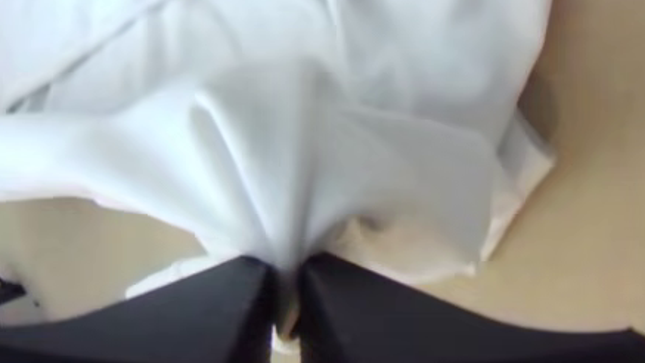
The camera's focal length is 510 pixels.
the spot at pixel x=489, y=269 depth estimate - 249 mm
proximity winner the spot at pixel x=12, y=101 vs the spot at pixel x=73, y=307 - the spot at pixel x=12, y=101
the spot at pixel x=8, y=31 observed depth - 418 mm
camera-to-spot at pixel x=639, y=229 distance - 204 mm
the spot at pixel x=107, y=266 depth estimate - 435 mm
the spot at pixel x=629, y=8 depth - 181 mm
